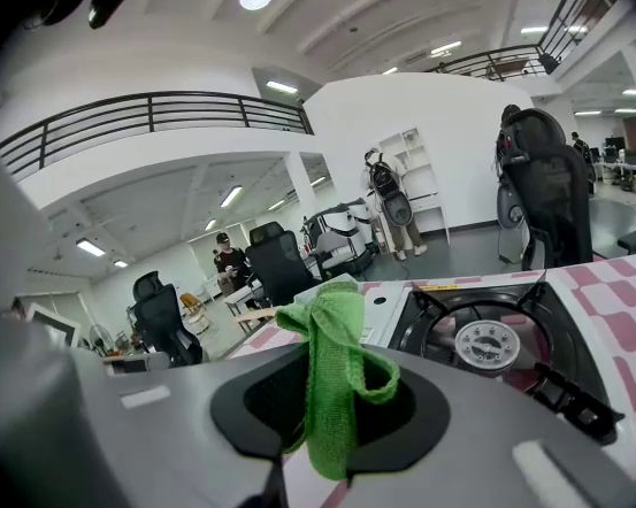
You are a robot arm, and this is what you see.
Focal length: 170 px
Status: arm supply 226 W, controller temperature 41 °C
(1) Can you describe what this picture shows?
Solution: A gripper holds a knotted green cloth beside a gas stove on a pink-and-white checkered surface, in a white open-plan workspace with black chairs, a few people and a railed upper level.
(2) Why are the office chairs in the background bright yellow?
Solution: They aren't yellow; they're black.
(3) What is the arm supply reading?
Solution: 226 W
(4) Looking at this photo, is the green cloth at (337, 320) or point (373, 271) farther from where the picture was taken?
Solution: point (373, 271)
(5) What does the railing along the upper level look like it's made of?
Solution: Metal, painted dark.
